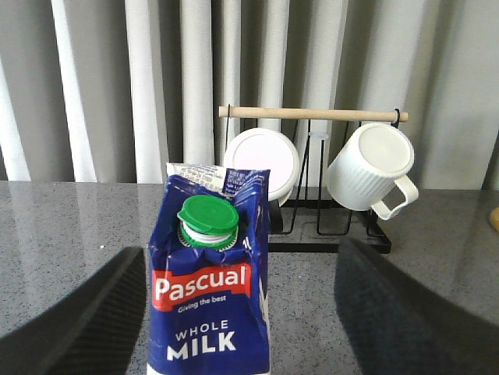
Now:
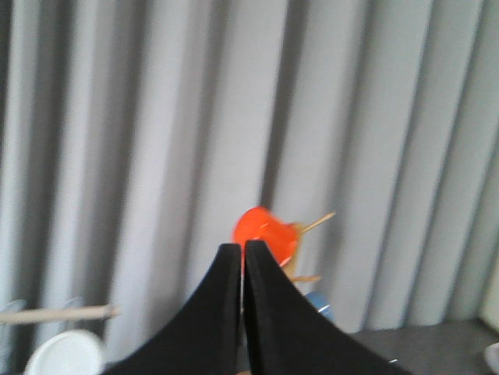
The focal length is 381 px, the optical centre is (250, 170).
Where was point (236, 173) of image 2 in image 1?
out of view
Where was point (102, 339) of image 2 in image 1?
hidden
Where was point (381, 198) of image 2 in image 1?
out of view
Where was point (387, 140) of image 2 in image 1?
out of view
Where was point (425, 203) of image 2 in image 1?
out of view
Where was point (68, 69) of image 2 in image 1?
out of view
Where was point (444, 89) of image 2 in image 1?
out of view
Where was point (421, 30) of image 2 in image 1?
out of view
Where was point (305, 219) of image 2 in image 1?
out of view
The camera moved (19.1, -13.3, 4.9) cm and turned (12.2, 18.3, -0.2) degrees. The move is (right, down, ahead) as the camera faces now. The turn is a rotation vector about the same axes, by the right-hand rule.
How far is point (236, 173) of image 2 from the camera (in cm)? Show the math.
Match in image 1: out of view, so can't triangulate
Depth by eye ~ 66.4 cm
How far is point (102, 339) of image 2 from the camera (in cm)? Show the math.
Match in image 1: hidden, so can't triangulate
Depth by eye ~ 66.4 cm
